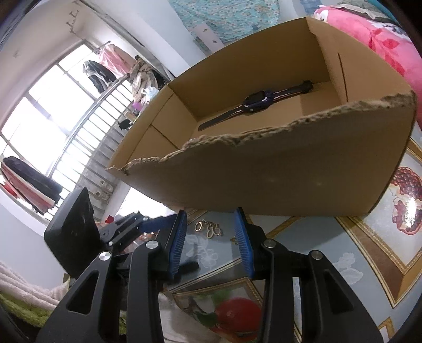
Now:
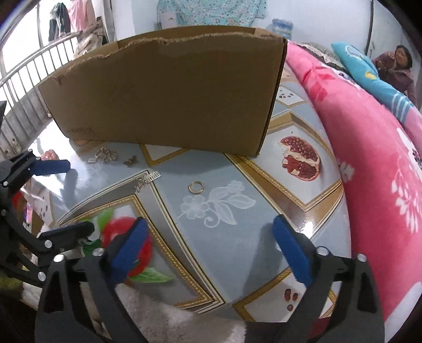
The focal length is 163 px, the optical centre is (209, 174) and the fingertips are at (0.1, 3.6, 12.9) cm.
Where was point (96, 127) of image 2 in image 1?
[185, 201]
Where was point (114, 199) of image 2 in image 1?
[227, 281]
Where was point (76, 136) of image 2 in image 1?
[169, 203]
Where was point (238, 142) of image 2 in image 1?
[353, 205]
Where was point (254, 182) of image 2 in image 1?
[364, 250]
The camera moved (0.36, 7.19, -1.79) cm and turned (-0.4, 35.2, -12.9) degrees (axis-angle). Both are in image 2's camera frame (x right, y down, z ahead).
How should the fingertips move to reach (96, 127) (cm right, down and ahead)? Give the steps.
Same point in image 1: (185, 201)
Lens distortion: too large to triangulate
Depth by eye ~ 15.7 cm
Right of the camera ~ -13.8 cm
Down from the camera ~ -5.7 cm
Offset = (right, down, depth) - fingertips = (-13.8, -5.7, 15.7) - (0.1, 3.6, 12.9) = (-13.9, -9.3, 2.8) cm
Would the fingertips close on that exact spot? no
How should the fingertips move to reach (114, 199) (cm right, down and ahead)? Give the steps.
Same point in image 1: (227, 281)
Lens distortion: too large to triangulate
Depth by eye ~ 13.2 cm
Right of the camera ~ -8.9 cm
Down from the camera ~ 2.4 cm
Offset = (right, down, depth) - fingertips = (-8.9, 2.4, 13.2) - (0.1, 3.6, 12.9) = (-9.0, -1.2, 0.3) cm
Would the fingertips close on that exact spot? no
